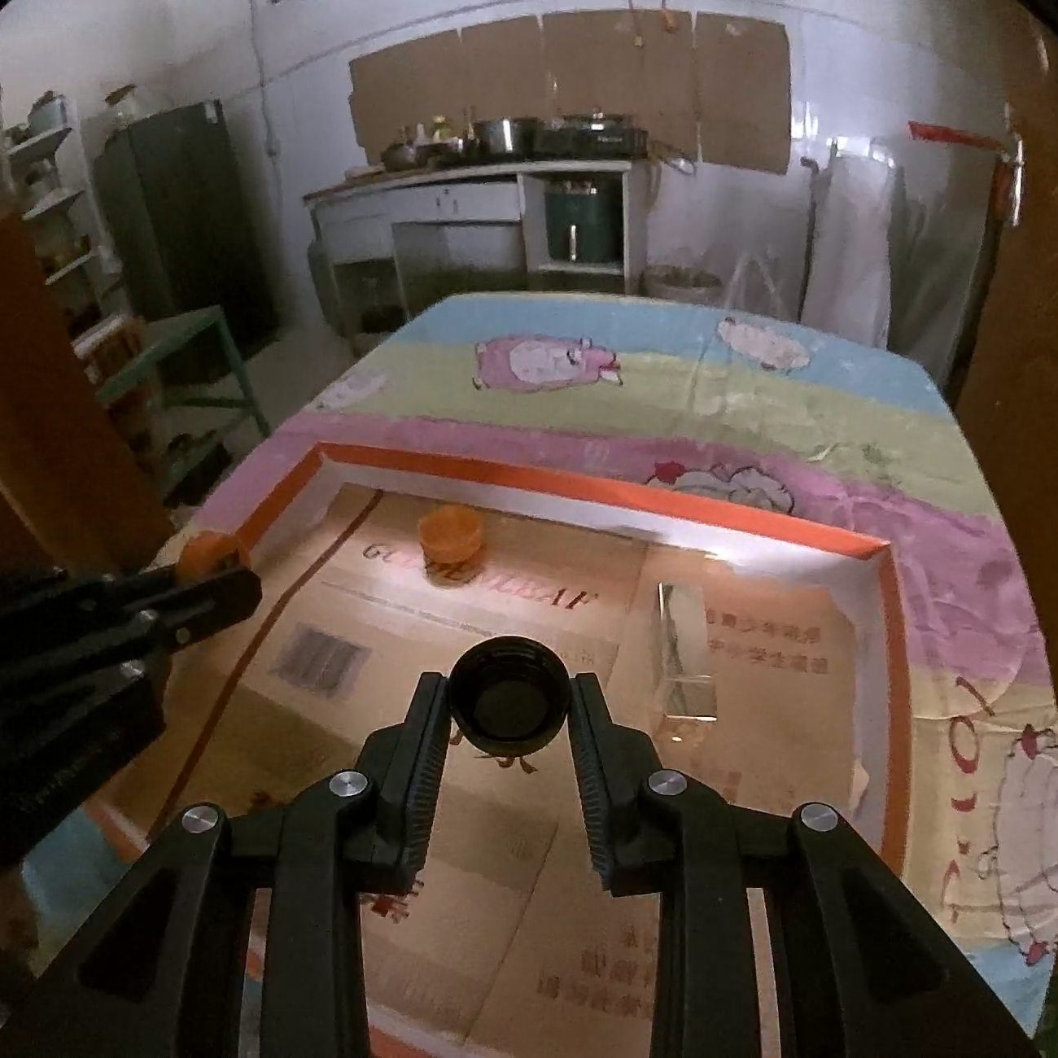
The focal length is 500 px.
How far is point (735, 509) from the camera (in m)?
0.198
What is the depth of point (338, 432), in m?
0.333
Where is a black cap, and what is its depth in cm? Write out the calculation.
Position in the image: (510, 706)
Edge pixels: (510, 636), (510, 759)
Apparent size = 759 − 636 = 123 px
Physical size ≈ 3.2 cm
Depth = focal length × physical size ÷ apparent size = 500 × 3.2 ÷ 123 = 13.0 cm
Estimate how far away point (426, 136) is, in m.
1.499
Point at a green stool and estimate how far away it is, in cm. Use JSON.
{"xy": [185, 327], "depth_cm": 111.6}
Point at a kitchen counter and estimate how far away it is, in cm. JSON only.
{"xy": [482, 188], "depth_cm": 125.2}
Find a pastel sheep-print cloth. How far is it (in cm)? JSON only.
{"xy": [685, 367], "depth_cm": 35.0}
